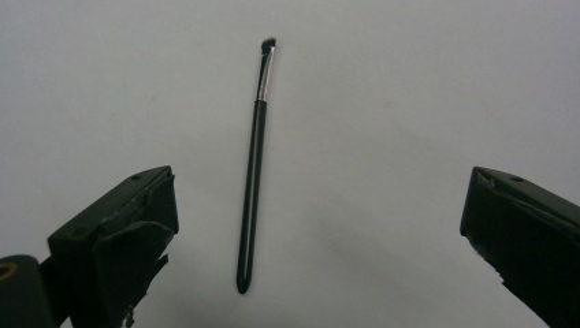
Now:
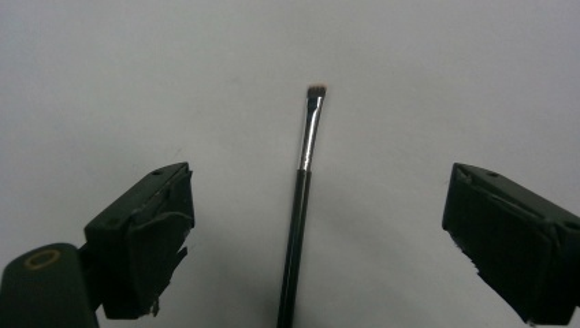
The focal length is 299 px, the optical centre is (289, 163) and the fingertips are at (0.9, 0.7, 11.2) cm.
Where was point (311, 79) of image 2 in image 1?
[265, 36]
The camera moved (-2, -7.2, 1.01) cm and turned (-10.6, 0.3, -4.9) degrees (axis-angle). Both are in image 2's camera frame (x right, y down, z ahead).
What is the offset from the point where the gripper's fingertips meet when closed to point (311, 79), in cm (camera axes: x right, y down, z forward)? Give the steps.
Match in image 1: (265, 36)
Lens distortion: small
Without the rotation = (265, 36) rotated by (10.6, -0.3, 4.9) degrees = (275, -38)
Shift in y = -38 - 79 = -117 px
Pixels from centre = -38 - 163 = -201 px
Depth = (focal length * move down - pixels from centre * move ahead) / shift = (299 * (-7.2) - (-201) * 1.01) / (-117) = (-2152.8 - (-203.01)) / (-117) = -1949.79 / (-117) = 16.7 cm
Right of the camera = (x - centre x) * depth / focal length = (311 - 289) * 16.7 / 299 = 1.2 cm
Down from the camera = (y - centre y) * depth / focal length = (79 - 163) * 16.7 / 299 = -4.7 cm
From the fingertips = (right, down, depth) - fingertips = (1.2, -4.7, 16.7) - (0.9, 0.7, 11.2) = (0.3, -5.4, 5.5) cm
If I closed now, would that point be between the fingertips? no
